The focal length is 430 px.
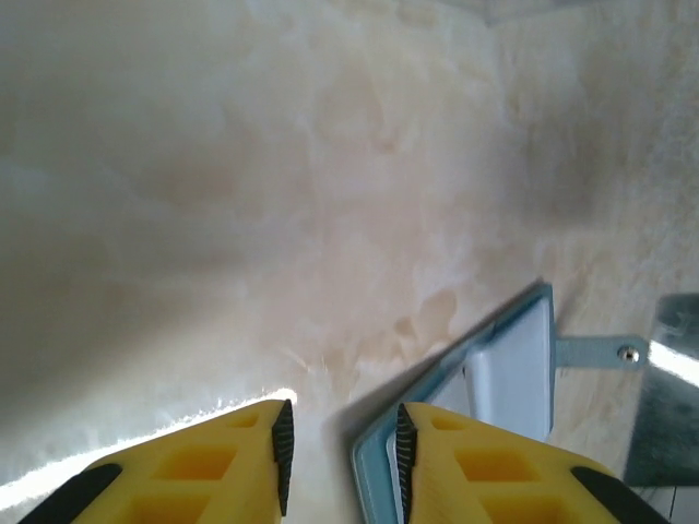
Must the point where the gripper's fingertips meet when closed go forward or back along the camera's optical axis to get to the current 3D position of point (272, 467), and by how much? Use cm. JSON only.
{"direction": "back", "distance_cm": 2.1}

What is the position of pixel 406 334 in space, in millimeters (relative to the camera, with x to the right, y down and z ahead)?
(26, 28, 173)

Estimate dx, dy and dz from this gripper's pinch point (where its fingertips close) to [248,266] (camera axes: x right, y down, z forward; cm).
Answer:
(-2.8, -3.4, 2.9)

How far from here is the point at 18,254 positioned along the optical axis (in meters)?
0.09

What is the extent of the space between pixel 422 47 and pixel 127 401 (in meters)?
0.15

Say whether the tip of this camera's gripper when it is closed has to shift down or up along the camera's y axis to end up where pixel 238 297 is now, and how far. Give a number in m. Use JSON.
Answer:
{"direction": "up", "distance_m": 0.025}

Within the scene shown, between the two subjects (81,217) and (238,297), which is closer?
(81,217)

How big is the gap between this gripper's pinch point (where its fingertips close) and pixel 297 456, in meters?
0.06

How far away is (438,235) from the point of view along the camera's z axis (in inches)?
6.93

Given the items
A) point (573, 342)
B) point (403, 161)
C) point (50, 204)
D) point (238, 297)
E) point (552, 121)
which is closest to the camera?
point (50, 204)

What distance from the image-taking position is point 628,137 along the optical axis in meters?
0.29

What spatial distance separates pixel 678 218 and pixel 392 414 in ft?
1.34

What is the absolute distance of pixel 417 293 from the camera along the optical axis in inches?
6.83

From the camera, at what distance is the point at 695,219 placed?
0.46 meters

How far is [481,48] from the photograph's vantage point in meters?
0.17

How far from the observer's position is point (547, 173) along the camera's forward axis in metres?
0.23

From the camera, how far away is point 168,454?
67mm

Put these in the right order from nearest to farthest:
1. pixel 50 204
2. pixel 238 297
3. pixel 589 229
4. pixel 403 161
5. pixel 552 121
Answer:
pixel 50 204, pixel 238 297, pixel 403 161, pixel 552 121, pixel 589 229

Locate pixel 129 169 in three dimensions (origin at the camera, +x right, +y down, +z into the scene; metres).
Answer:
(-0.049, -0.022, 0.099)

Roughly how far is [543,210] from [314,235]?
6.03 inches

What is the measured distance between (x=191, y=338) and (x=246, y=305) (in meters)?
0.02

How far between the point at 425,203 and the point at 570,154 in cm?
12.8

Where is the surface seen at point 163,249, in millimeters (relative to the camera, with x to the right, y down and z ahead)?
(-45, -4, 107)

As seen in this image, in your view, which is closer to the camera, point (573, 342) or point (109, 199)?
point (109, 199)

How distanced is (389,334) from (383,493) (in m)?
0.06

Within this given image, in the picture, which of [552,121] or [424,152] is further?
[552,121]

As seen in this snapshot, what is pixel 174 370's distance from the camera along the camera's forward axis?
0.11m
